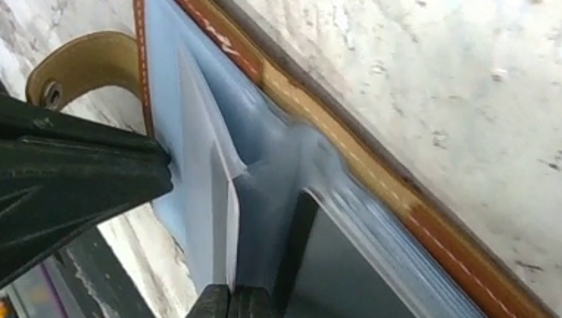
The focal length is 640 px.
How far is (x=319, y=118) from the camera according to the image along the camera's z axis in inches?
5.07

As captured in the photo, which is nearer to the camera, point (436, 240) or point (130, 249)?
point (436, 240)

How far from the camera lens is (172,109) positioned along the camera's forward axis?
6.99 inches

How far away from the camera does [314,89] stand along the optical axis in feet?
0.434

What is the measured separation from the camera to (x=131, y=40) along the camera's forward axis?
19.7 centimetres

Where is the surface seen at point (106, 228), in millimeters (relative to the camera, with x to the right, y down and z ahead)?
(-87, 35, 313)

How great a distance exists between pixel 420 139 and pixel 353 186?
0.019 metres

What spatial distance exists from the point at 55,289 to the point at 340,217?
1.399ft

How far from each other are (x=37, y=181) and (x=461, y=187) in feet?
0.383

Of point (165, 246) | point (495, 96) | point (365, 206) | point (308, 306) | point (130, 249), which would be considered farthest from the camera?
point (130, 249)

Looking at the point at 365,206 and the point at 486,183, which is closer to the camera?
the point at 486,183

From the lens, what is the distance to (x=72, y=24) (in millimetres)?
253

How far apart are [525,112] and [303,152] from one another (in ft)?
0.171

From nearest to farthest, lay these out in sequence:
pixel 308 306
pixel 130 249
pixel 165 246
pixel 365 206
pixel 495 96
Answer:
pixel 495 96 → pixel 365 206 → pixel 308 306 → pixel 165 246 → pixel 130 249

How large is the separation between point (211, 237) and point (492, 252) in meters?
0.083

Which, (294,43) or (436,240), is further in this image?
(294,43)

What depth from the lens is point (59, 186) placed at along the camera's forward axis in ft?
0.580

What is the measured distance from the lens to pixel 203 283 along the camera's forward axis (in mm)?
188

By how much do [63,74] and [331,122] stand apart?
0.106 metres

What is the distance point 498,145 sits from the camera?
9.7 cm

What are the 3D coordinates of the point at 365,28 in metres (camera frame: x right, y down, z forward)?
(0.015, -0.022, 0.114)

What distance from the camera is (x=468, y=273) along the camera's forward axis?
0.351ft

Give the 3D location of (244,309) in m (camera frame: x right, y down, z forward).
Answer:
(-0.007, 0.029, 0.121)
